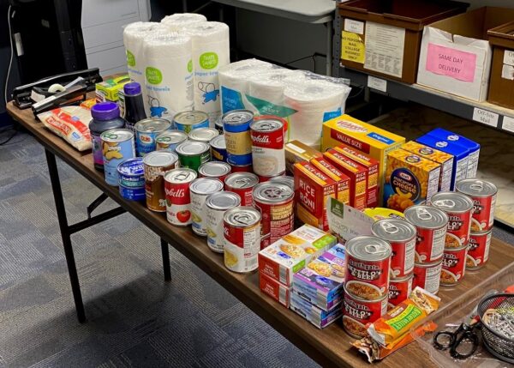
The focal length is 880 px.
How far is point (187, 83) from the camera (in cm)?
225.6
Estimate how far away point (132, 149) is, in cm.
215.0
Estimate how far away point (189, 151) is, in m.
2.081
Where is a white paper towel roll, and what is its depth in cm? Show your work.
Location: (208, 64)
Edges: (209, 21), (211, 125)
Apparent span = sqrt((211 - 209)**2 + (125 - 21)**2) = 104 px
Real span ~ 27.0 cm
Depth = focal length * real span / apparent span = 880 * 27.0 / 104 = 228.5 cm
